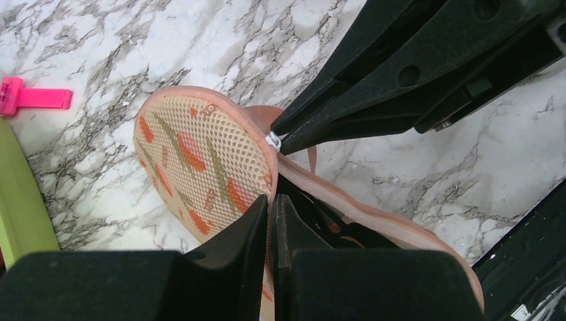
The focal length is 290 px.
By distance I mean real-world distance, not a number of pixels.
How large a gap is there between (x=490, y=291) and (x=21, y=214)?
0.470m

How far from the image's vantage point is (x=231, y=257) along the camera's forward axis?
0.071m

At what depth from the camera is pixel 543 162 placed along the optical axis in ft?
0.975

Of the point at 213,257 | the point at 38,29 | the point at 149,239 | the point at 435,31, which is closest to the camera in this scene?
the point at 213,257

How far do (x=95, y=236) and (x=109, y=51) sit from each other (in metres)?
0.236

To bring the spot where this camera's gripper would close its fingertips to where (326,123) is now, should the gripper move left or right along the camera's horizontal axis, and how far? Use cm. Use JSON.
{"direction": "right", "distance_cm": 2.7}

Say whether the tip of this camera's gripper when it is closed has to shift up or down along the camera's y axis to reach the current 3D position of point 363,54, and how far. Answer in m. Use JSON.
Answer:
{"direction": "up", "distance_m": 0.066}

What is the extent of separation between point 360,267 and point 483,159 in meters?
0.338

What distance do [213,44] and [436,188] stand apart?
312mm

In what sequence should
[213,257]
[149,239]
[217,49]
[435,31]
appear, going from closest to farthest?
[213,257]
[435,31]
[149,239]
[217,49]

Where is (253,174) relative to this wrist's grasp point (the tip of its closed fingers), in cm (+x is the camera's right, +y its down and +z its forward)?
(-1.0, -1.3, 0.3)

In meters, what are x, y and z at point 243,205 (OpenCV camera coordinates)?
(-0.023, 0.023, 0.163)

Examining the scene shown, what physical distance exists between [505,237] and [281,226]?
29.6 cm

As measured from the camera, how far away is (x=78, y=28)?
0.390 meters

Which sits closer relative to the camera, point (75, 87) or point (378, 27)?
point (378, 27)

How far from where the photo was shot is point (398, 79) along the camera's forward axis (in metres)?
0.116

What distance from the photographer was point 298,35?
0.355m

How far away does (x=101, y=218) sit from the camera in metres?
0.333

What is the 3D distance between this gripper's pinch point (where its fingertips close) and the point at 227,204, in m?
0.038

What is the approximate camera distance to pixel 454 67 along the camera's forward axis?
0.331ft

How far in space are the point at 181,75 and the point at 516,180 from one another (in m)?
0.395

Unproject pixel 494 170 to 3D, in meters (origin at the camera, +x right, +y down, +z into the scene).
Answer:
(0.219, 0.006, 0.300)

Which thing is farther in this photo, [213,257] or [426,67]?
[426,67]

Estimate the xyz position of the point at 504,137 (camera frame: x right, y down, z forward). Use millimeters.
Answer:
(234, -29, 306)

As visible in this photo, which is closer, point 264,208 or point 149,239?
point 264,208

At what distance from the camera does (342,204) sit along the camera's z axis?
0.167 metres

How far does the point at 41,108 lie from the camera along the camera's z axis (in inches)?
14.59
